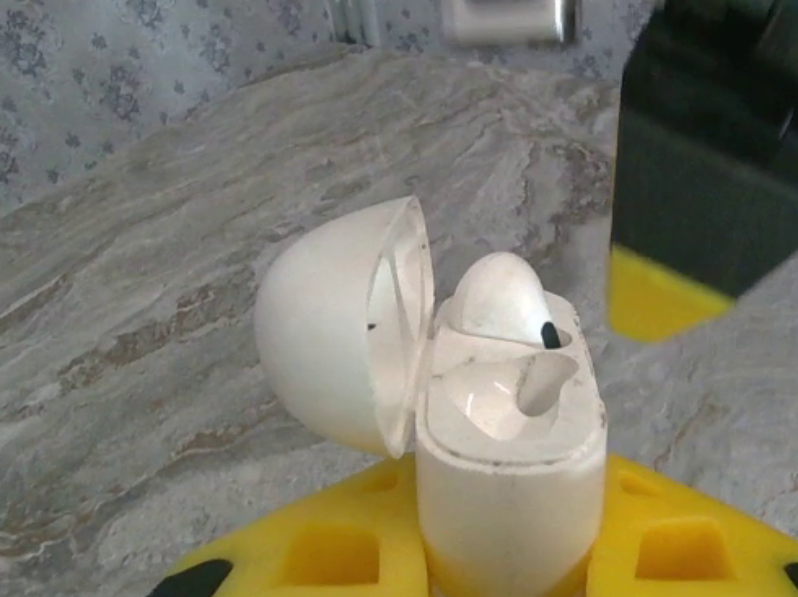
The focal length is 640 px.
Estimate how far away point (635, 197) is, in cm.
16.1
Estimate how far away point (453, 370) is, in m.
0.076
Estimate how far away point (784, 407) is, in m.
0.308
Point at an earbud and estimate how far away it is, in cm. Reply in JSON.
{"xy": [500, 298], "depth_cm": 8.4}
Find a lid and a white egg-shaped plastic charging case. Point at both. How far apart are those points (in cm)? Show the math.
Lid: pixel (346, 298), depth ~ 6.3 cm
White egg-shaped plastic charging case: pixel (500, 402), depth ~ 7.3 cm
Gap in the image plane ~ 2.0 cm
Depth gap = 7.3 - 6.3 = 1.0 cm
Total distance = sqrt(gap in the image plane**2 + depth gap**2) = sqrt(2.0**2 + 1.0**2) = 2.2 cm
